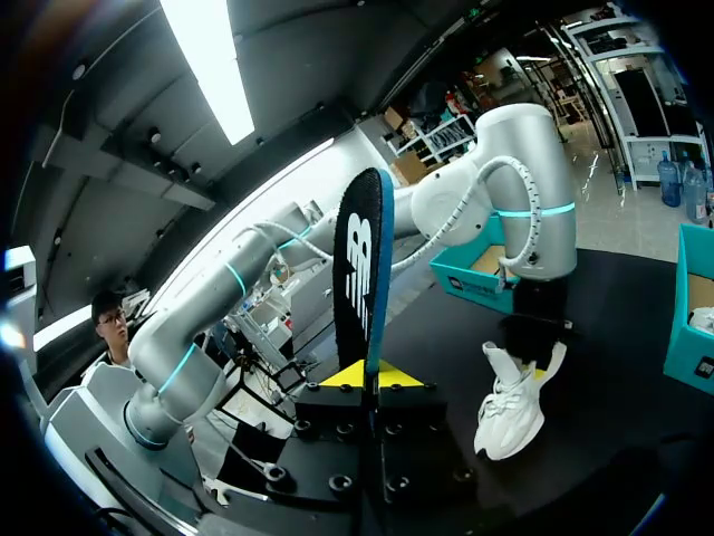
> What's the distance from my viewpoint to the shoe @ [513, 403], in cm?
26.6 centimetres.
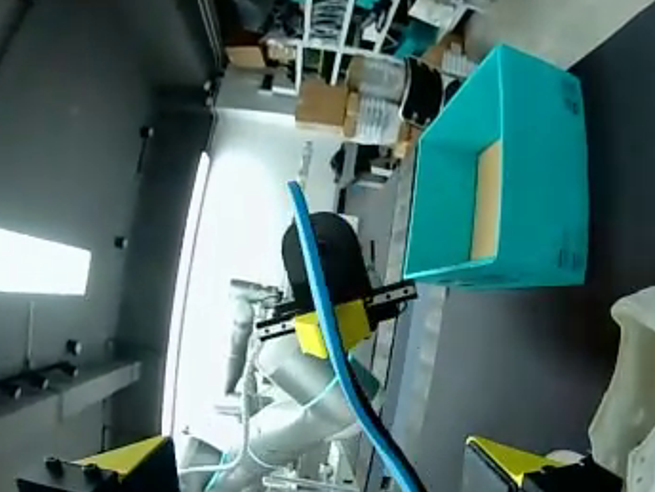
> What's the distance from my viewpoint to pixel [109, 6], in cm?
302.5 centimetres.
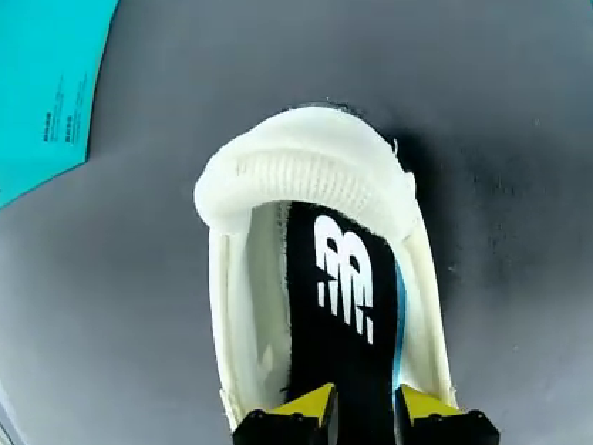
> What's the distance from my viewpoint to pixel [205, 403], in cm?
19.5 centimetres.
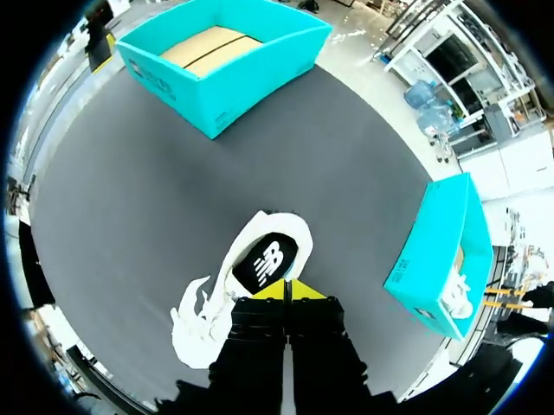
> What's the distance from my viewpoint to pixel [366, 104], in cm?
35.8 centimetres.
